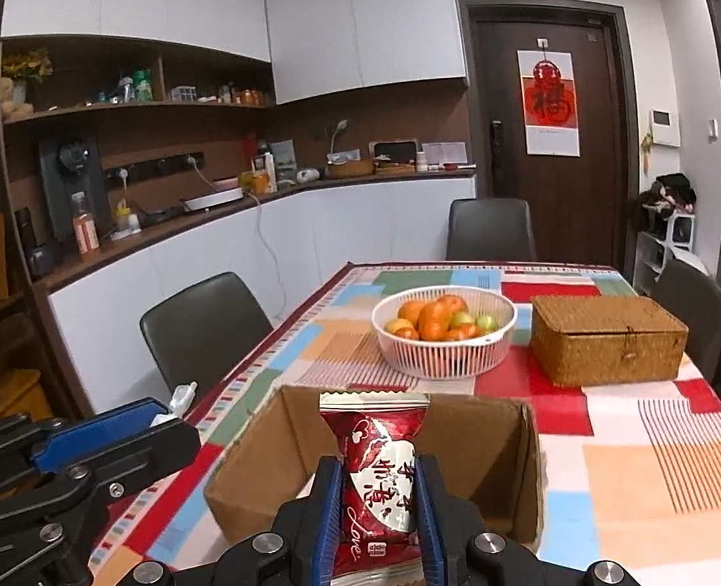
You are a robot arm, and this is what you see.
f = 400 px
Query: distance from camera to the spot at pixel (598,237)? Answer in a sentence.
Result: It's 2.22 meters away.
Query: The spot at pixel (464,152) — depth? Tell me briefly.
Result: 2.11 meters, roughly.
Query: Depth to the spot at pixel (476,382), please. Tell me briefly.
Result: Approximately 0.60 meters.
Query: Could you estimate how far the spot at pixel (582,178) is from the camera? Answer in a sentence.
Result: The spot at pixel (582,178) sits about 2.14 meters away.
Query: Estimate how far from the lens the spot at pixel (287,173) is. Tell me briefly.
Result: Approximately 2.34 meters.
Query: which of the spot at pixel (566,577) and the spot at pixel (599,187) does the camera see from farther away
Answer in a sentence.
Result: It would be the spot at pixel (599,187).
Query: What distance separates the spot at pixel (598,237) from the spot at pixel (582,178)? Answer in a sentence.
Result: I get 0.39 meters.
